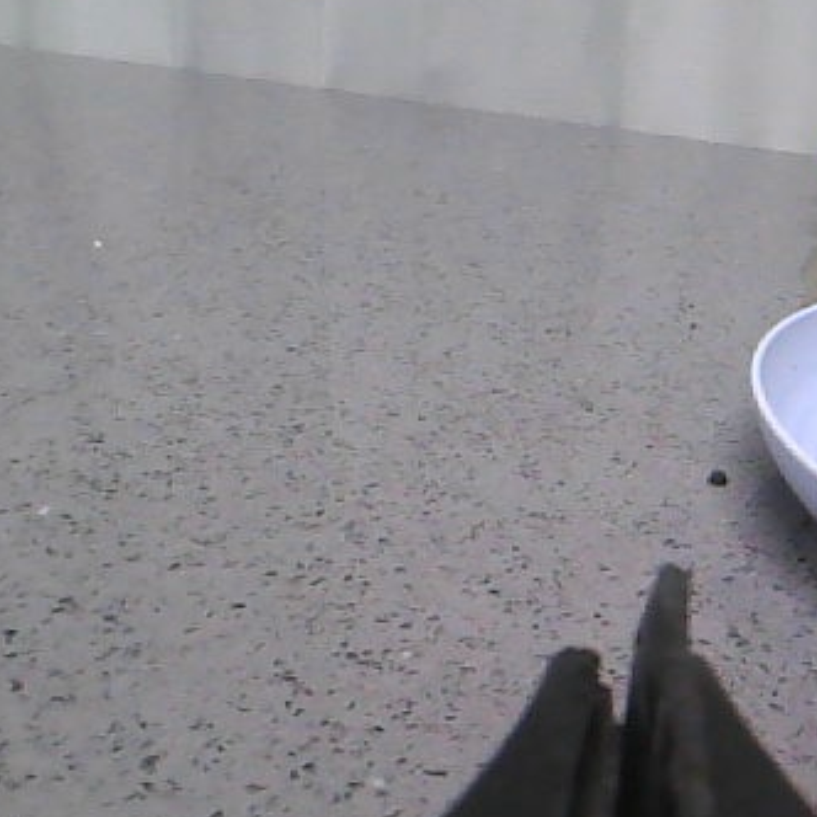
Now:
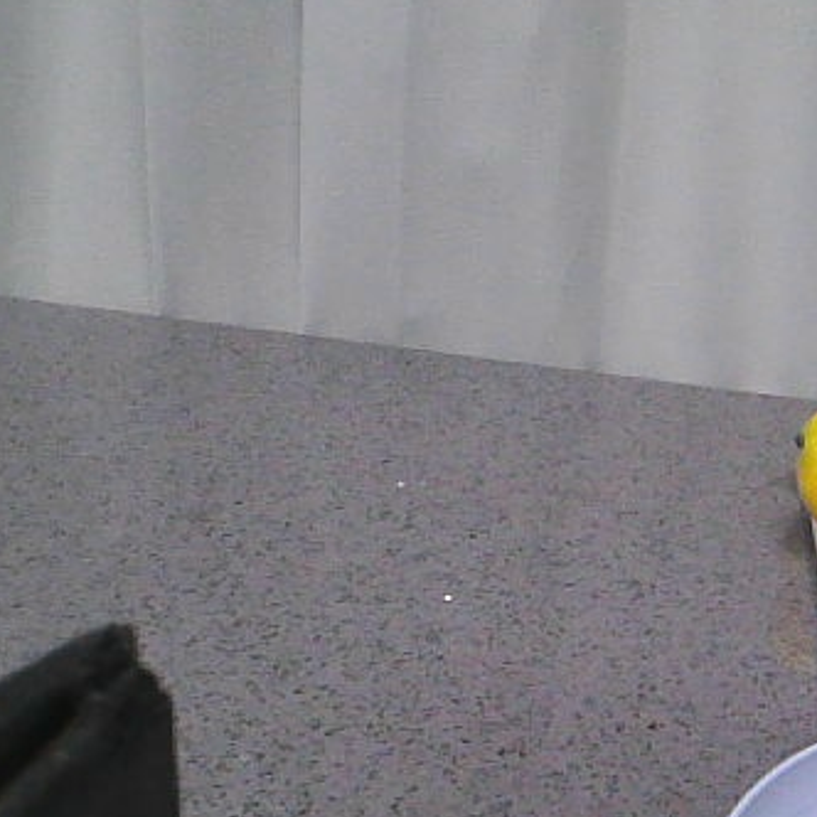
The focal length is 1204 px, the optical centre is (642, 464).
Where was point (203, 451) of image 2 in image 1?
[235, 148]
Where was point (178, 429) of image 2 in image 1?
[209, 134]
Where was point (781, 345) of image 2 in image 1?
[803, 99]
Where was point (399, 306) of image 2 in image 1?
[423, 56]
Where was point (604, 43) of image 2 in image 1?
out of view
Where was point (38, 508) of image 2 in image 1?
[77, 169]
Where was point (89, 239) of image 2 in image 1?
out of view
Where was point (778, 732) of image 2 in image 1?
hidden
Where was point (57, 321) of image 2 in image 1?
[82, 67]
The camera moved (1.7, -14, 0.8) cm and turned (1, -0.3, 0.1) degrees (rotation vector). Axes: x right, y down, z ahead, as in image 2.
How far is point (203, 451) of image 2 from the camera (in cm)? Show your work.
In image 1: (235, 148)
Lens distortion: small
With the camera's turn undone = (235, 148) rotated by (-1, 0.3, -0.1) degrees = (243, 172)
Disparity in y = 172 - 451 = -279 px
Pixels from centre = 172 - 464 = -292 px
Depth = (focal length * move down - pixels from centre * move ahead) / disparity = (1204 * (-14) - (-292) * 0.8) / (-279) = (-16856 - (-233.6)) / (-279) = -16622.4 / (-279) = 59.6 cm
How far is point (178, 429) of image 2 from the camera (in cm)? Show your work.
In image 1: (209, 134)
Lens distortion: small
With the camera's turn undone = (209, 134) rotated by (-1, 0.3, -0.1) degrees = (218, 158)
Disparity in y = 158 - 429 = -271 px
Pixels from centre = 158 - 464 = -306 px
Depth = (focal length * move down - pixels from centre * move ahead) / disparity = (1204 * (-14) - (-306) * 0.8) / (-271) = (-16856 - (-244.8)) / (-271) = -16611.2 / (-271) = 61.3 cm
